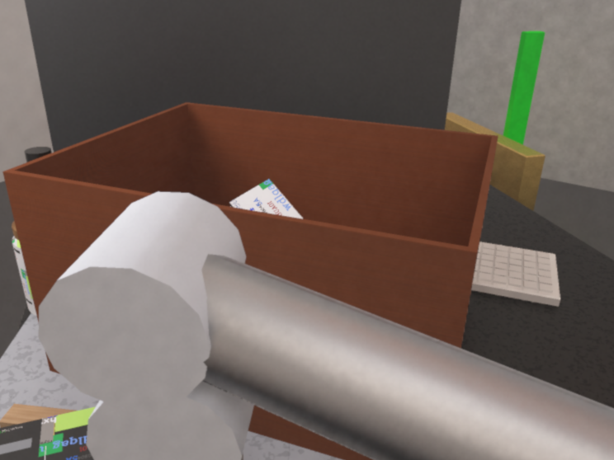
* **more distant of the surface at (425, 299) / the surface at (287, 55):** the surface at (287, 55)
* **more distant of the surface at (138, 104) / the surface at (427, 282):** the surface at (138, 104)
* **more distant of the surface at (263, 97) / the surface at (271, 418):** the surface at (263, 97)
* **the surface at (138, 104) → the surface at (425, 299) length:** 84.1 centimeters
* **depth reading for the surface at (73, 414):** 43.2 centimeters
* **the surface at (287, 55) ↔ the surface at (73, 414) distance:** 84.1 centimeters
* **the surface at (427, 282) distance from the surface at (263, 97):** 82.2 centimeters
